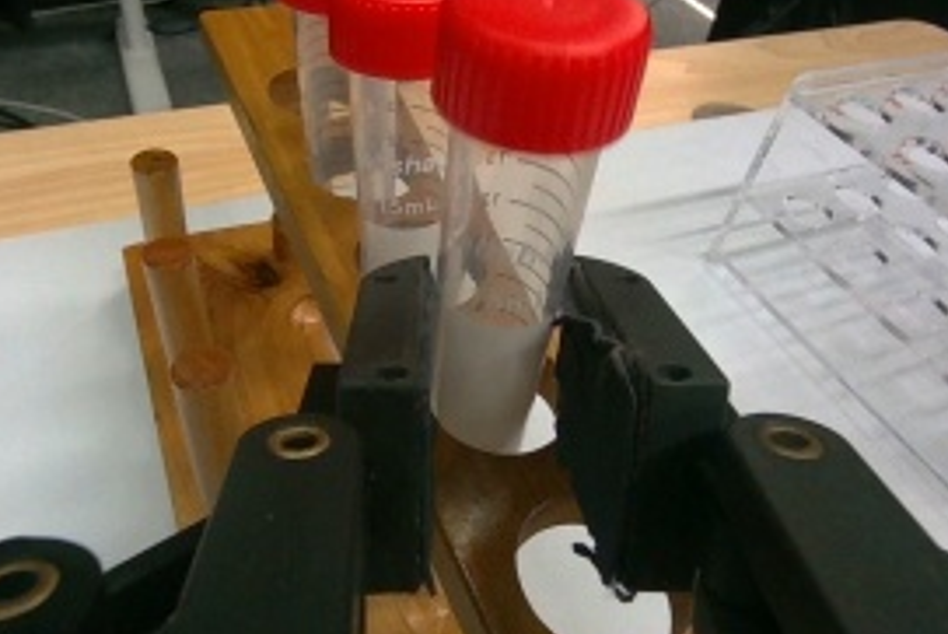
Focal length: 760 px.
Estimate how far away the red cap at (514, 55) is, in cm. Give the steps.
True size ≈ 1.8 cm
Edges: (437, 46), (642, 72)
Apparent size = √((642 - 437)² + (72 - 46)²) = 207 px
Depth = focal length × true size / apparent size = 760 × 1.8 / 207 = 6.6 cm
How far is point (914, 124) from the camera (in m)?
0.23
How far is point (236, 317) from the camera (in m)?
0.21
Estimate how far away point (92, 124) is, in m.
0.33
